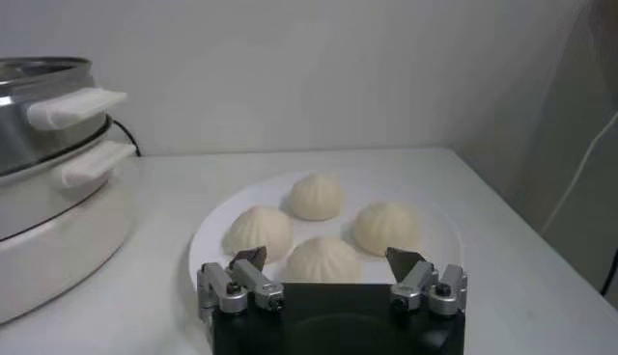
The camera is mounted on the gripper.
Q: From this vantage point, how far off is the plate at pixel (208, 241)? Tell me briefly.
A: Depth: 401 millimetres.
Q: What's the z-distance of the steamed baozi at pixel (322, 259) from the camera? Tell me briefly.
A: Estimated at 318 millimetres.
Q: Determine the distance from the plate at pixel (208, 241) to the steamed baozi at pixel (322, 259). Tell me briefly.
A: The distance is about 165 millimetres.
